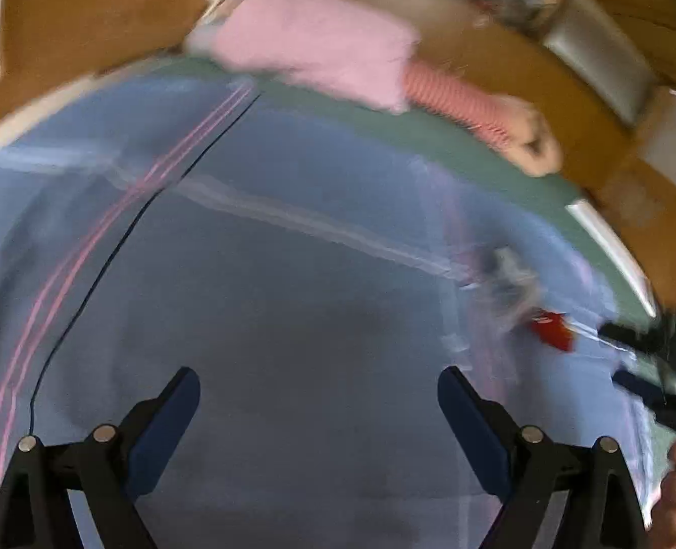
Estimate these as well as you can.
What's the range from the camera to the spot at (133, 78)? Measure in centimeters. A rough figure will do. Format: JSON Answer: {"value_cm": 39}
What's the range from the camera to the spot at (106, 337)? Measure in centimeters. A rough figure will do. Format: JSON Answer: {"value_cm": 15}
What's the range from the camera to the spot at (342, 414)? Measure in centimeters. A rough figure will do. Format: JSON Answer: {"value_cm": 17}
What's the range from the camera to the spot at (558, 295)? Measure in centimeters. A rough figure will do. Format: JSON Answer: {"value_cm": 37}
